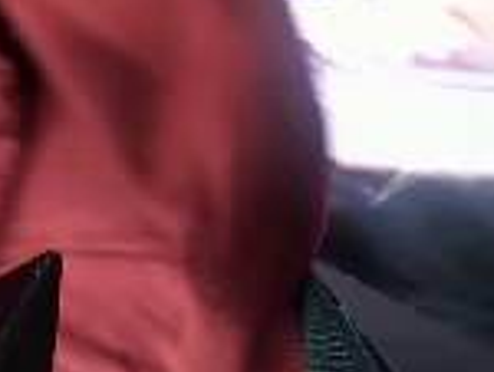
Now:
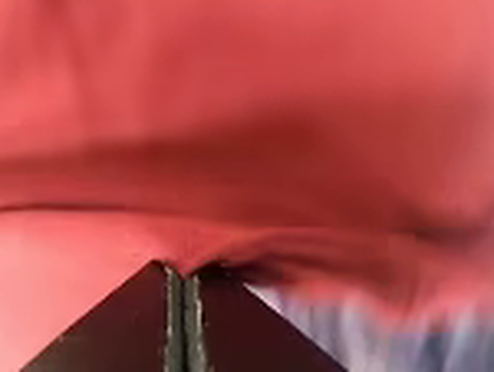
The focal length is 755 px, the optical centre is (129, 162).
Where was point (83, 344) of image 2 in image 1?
on the gripper
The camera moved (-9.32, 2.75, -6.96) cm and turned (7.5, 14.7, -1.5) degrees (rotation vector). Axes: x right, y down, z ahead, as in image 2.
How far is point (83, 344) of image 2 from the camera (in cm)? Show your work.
Same point in image 1: it moves with the camera, so can't triangulate
Estimated depth ≈ 11.7 cm
